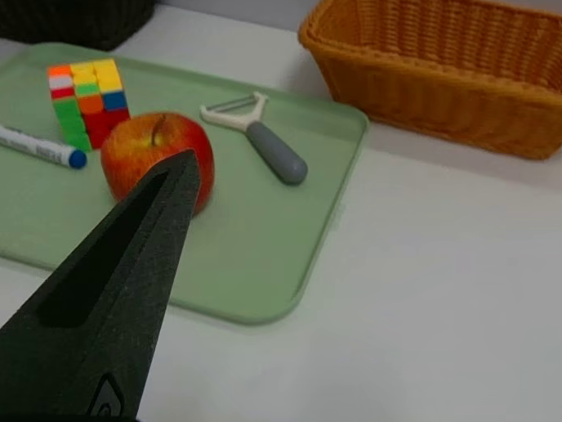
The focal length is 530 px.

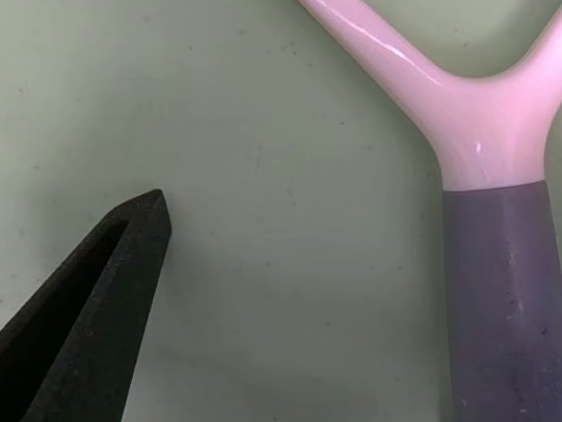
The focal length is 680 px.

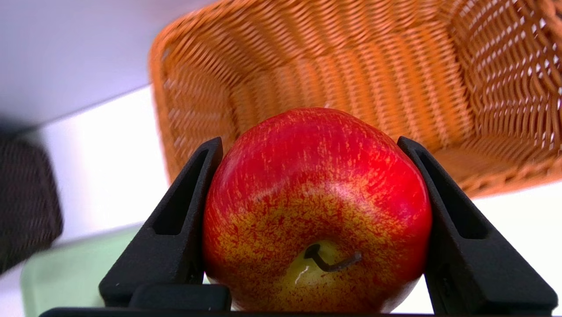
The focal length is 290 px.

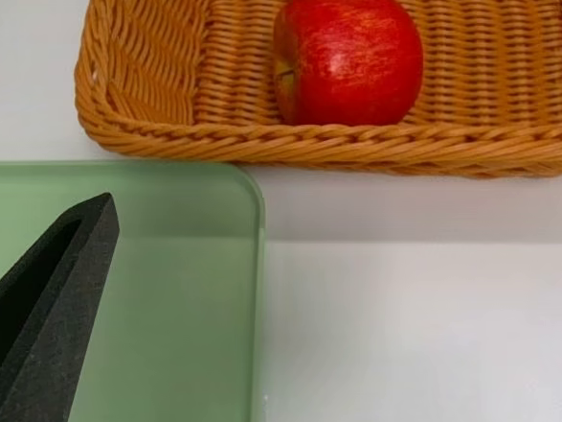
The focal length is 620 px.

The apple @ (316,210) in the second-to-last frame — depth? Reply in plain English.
From the lens, the apple @ (316,210) in the second-to-last frame is about 2.8in away.

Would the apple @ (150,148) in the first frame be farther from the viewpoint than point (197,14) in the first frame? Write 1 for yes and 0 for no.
0

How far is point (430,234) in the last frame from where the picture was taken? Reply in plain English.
Seen from the camera, point (430,234) in the last frame lies at a depth of 13.7in.

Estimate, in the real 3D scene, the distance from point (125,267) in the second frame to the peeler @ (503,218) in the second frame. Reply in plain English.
A straight line from point (125,267) in the second frame to the peeler @ (503,218) in the second frame would be 2.3in long.

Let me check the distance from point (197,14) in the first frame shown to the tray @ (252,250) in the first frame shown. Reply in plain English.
The real-world distance between point (197,14) in the first frame shown and the tray @ (252,250) in the first frame shown is approximately 16.0in.

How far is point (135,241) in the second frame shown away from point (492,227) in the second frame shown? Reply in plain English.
Measured in 3D, the distance from point (135,241) in the second frame shown to point (492,227) in the second frame shown is 2.2in.

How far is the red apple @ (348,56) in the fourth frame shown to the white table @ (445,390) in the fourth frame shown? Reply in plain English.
The vector from the red apple @ (348,56) in the fourth frame shown to the white table @ (445,390) in the fourth frame shown has a length of 6.8in.

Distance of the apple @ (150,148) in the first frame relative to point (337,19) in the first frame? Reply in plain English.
Going straight from point (337,19) in the first frame to the apple @ (150,148) in the first frame covers 10.4in.

